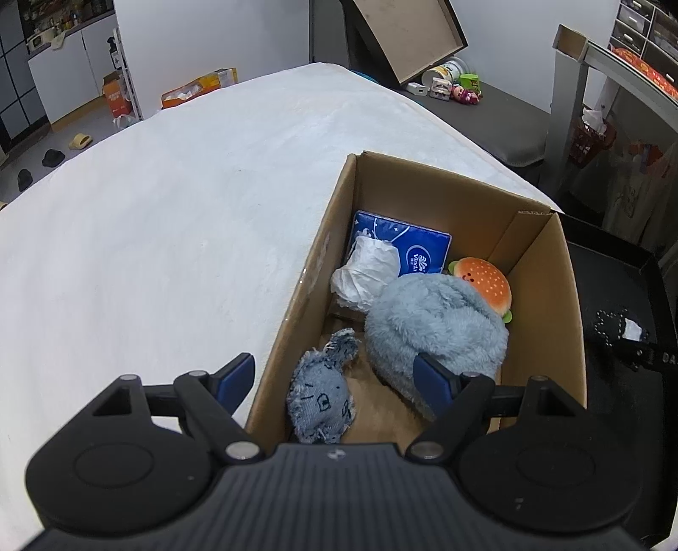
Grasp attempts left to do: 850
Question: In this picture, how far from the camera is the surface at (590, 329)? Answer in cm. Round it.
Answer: 22 centimetres, roughly.

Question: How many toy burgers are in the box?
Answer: Just one

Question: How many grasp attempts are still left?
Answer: 850 grasp attempts

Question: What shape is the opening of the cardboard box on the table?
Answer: The opening of the box is rectangular.

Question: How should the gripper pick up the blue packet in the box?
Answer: Gently, without crushing it

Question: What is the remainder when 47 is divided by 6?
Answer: The remainder is 5, because 6 times 7 is 42.

